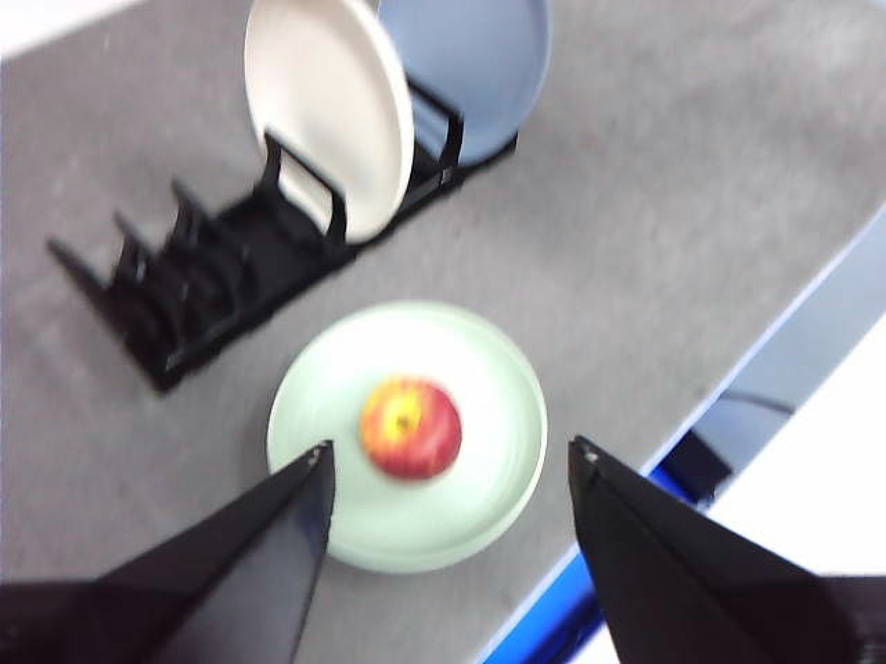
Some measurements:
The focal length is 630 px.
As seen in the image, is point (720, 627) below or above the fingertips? below
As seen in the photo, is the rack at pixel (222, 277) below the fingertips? no
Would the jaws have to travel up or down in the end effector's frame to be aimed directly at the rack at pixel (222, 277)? down
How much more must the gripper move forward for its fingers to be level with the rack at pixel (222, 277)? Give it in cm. around 39.1 centimeters
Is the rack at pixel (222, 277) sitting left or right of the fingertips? left
